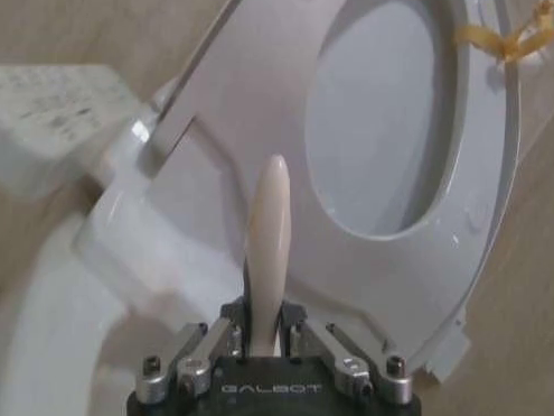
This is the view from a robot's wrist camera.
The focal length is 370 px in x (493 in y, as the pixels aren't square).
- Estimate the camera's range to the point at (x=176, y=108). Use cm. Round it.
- 39 cm or so.
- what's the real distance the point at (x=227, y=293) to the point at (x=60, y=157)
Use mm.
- Close to 227 mm.
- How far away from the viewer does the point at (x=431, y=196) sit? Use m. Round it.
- It's 0.48 m away.
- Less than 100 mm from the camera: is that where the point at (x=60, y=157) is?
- no
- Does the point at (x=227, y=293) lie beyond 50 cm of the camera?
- no
